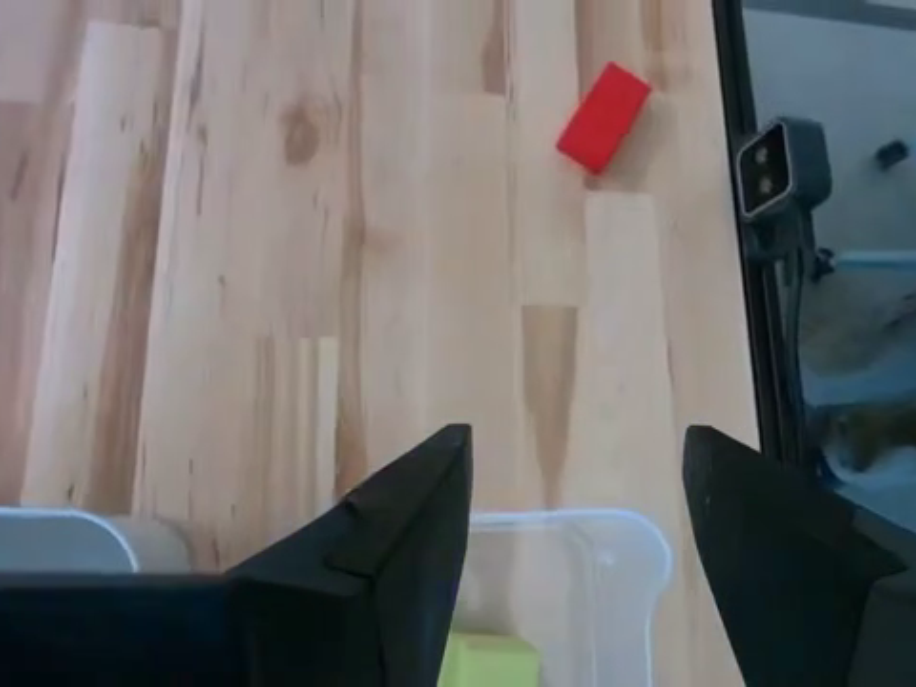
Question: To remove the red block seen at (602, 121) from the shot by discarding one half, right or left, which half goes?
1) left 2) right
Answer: 2

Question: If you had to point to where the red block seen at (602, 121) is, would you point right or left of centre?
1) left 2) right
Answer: 2

